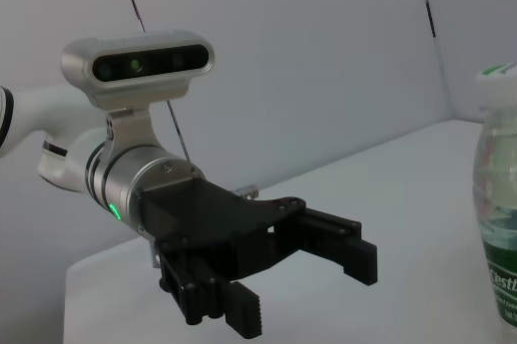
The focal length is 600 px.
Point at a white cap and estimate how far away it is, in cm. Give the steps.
Position in the image: (510, 85)
Opposite edges: (503, 65), (513, 105)
Apparent size = √((513 − 503)² + (105 − 65)²) = 41 px
True size ≈ 2.3 cm
Distance from the camera = focal length × true size ÷ apparent size = 600 × 2.3 ÷ 41 = 33.7 cm
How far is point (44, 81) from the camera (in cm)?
76.7
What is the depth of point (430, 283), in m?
0.493
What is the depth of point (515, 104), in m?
0.323
